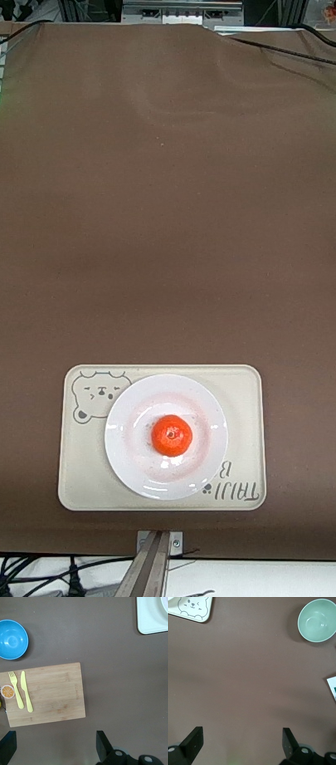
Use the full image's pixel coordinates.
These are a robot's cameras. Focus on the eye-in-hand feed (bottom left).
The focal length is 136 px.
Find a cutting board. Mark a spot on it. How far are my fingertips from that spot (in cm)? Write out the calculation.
Where the fingertips would meet: pixel (56, 733), depth ≈ 16.4 cm
Cutting board: pixel (54, 695), depth ≈ 56.0 cm
Forward = object depth − fingertip depth = 56.0 − 16.4 = 39.6 cm
Right of the fingertips ≈ -3.5 cm
Down from the fingertips ≈ -0.9 cm
Straight-line distance = √(forward² + right² + down²) = √(39.6² + (-3.5)² + (-0.9)²) = 39.8 cm
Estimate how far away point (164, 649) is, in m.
0.556
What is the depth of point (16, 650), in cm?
51.7
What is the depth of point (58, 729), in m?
0.604
